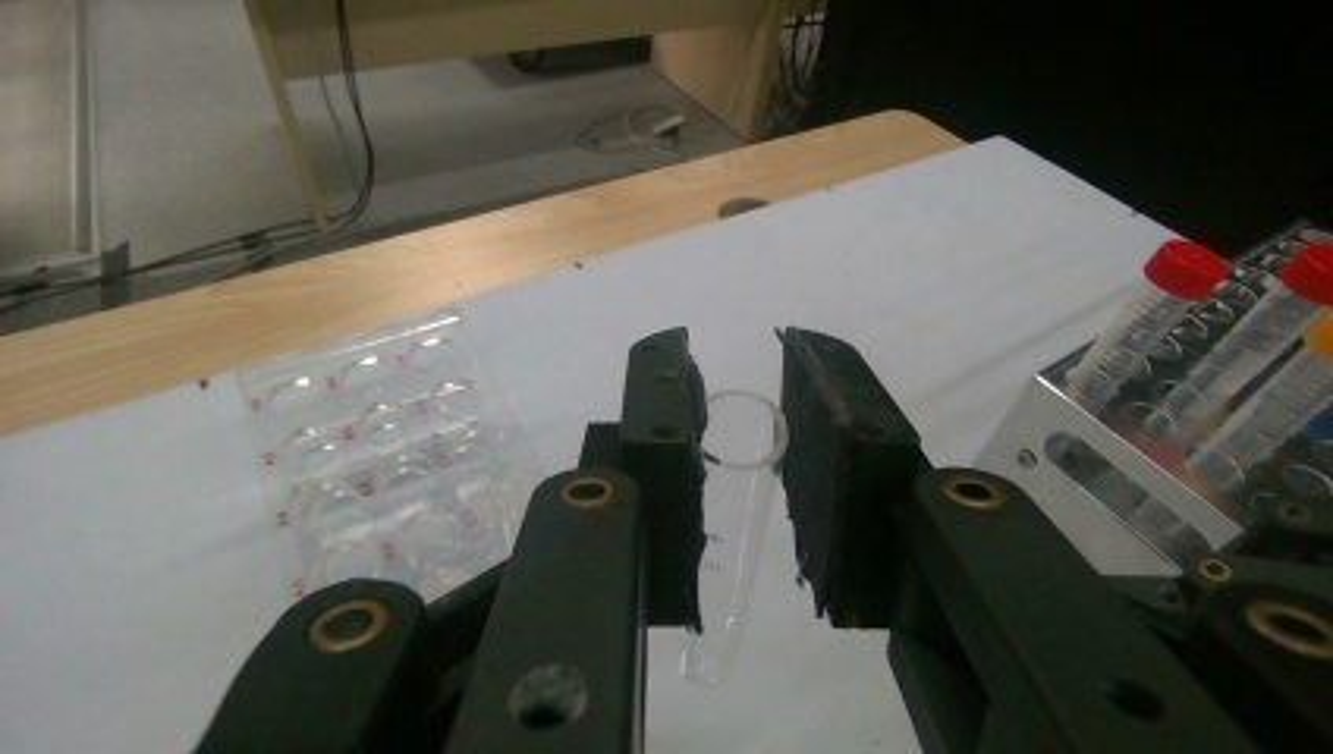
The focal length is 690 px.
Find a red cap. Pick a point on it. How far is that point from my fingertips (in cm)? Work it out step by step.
Where the fingertips would meet: pixel (727, 389), depth ≈ 11.2 cm
Red cap: pixel (1186, 271), depth ≈ 21.9 cm
Ahead = object depth - fingertip depth = 21.9 - 11.2 = 10.7 cm
Right of the fingertips ≈ 15.9 cm
Down from the fingertips ≈ -3.6 cm
Total distance = sqrt(ahead^2 + right^2 + down^2) = sqrt(10.7^2 + 15.9^2 + (-3.6)^2) = 19.5 cm
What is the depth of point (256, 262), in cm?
144.9
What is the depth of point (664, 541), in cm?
8.3
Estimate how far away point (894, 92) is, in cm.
131.3
